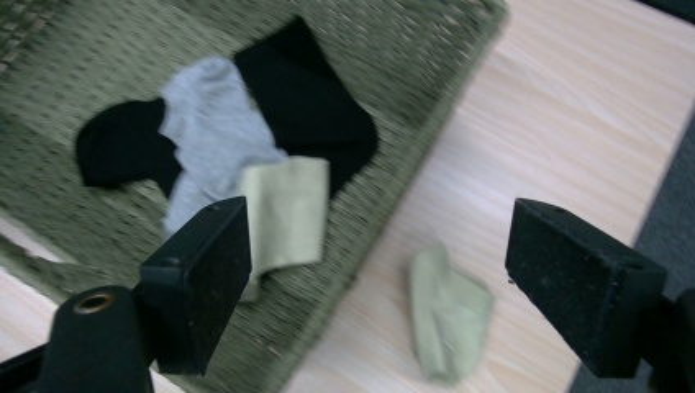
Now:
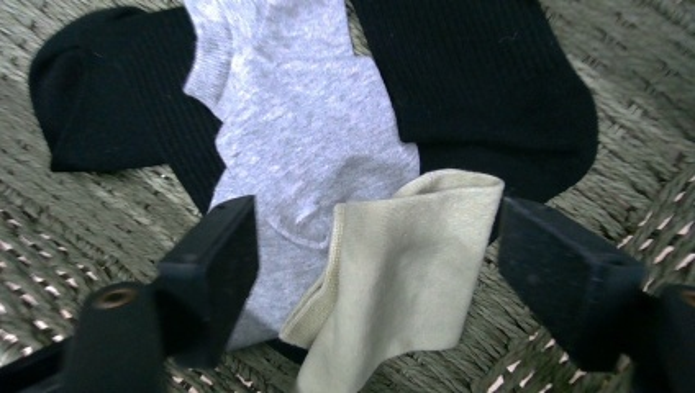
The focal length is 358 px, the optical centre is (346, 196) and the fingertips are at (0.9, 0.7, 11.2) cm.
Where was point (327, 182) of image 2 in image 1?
[235, 169]
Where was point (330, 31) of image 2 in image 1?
[236, 101]
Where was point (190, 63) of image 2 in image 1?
[164, 119]
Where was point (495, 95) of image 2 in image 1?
[321, 121]
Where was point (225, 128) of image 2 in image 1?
[182, 149]
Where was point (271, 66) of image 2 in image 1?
[207, 118]
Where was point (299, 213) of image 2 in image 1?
[219, 184]
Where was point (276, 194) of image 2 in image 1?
[208, 175]
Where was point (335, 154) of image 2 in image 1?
[239, 155]
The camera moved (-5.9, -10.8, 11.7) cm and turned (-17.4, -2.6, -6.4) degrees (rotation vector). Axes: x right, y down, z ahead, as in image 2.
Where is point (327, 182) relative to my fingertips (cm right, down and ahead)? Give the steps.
In image 1: (235, 169)
Lens distortion: small
Corrected for the turn = (235, 169) rotated by (17.4, 2.6, 6.4) degrees = (255, 42)
Parallax in y = 42 - 182 = -140 px
Pixels from centre = 42 - 196 = -154 px
Depth = (focal length × move down - pixels from centre × move ahead) / parallax = (358 × (-10.8) - (-154) × 11.7) / (-140) = (-3866.4 - (-1801.8)) / (-140) = -2064.6 / (-140) = 14.7 cm
Right of the camera = (x - centre x) × depth / focal length = (327 - 346) × 14.7 / 358 = -0.8 cm
Down from the camera = (y - centre y) × depth / focal length = (182 - 196) × 14.7 / 358 = -0.6 cm
Offset = (right, down, depth) - fingertips = (-0.8, -0.6, 14.7) - (0.9, 0.7, 11.2) = (-1.7, -1.3, 3.5) cm
Between the fingers? no
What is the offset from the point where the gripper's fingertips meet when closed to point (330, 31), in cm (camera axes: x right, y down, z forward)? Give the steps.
In image 1: (236, 101)
Lens distortion: small
Corrected for the turn = (236, 101) rotated by (17.4, 2.6, 6.4) degrees = (258, -41)
Parallax in x = 258 - 330 = -72 px
Pixels from centre = 258 - 346 = -88 px
Depth = (focal length × move right - pixels from centre × move ahead) / parallax = (358 × (-5.9) - (-88) × 11.7) / (-72) = (-2112.2 - (-1029.6)) / (-72) = -1082.6 / (-72) = 15.0 cm
Right of the camera = (x - centre x) × depth / focal length = (330 - 346) × 15.0 / 358 = -0.7 cm
Down from the camera = (y - centre y) × depth / focal length = (31 - 196) × 15.0 / 358 = -6.9 cm
Offset = (right, down, depth) - fingertips = (-0.7, -6.9, 15.0) - (0.9, 0.7, 11.2) = (-1.6, -7.6, 3.8) cm
Between the fingers? no
